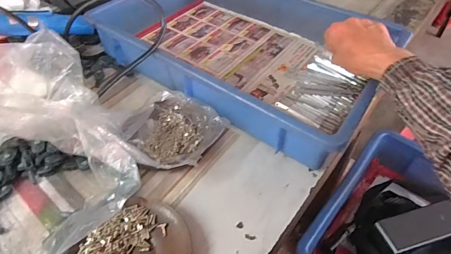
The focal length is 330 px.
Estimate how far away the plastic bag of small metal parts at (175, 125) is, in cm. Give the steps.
Opposite edges: (196, 99), (140, 164)
True span ≈ 10.8 cm
Apparent span = √((196 − 140)² + (164 − 99)²) = 86 px
Distance from the camera = focal length × true span ÷ apparent span = 330 × 10.8 ÷ 86 = 41.4 cm
